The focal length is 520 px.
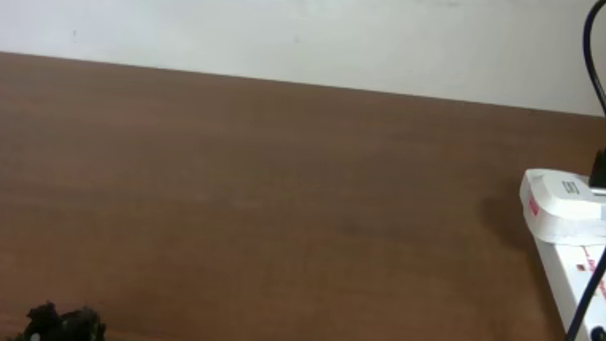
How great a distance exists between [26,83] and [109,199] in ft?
0.845

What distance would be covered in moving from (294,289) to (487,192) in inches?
8.15

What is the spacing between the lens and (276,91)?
0.608 meters

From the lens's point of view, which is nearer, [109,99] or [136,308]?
[136,308]

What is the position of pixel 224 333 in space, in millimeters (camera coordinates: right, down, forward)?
(-45, 95, 311)

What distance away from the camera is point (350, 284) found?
1.138ft

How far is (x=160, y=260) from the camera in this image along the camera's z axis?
1.183 ft

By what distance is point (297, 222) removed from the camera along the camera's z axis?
0.400m

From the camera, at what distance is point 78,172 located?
1.467 ft

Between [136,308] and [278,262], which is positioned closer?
[136,308]

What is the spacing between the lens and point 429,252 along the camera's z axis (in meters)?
0.376

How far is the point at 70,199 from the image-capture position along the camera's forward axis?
0.415m

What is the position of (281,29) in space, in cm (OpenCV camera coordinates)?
(-2.3, -16.3, 59.7)

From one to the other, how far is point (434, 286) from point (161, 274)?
0.181m

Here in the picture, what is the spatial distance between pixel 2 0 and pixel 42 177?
1.020 feet

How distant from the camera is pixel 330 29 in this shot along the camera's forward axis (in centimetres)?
58.8

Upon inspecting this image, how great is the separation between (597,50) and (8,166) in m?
0.598

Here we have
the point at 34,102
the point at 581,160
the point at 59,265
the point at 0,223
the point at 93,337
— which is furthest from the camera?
the point at 34,102

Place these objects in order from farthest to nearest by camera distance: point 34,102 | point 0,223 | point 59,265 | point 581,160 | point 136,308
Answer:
point 34,102, point 581,160, point 0,223, point 59,265, point 136,308

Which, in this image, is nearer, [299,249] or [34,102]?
[299,249]

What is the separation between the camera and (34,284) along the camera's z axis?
13.38 inches

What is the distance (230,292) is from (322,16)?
357mm

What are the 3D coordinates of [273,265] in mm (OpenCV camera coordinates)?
(-19, 64, 360)
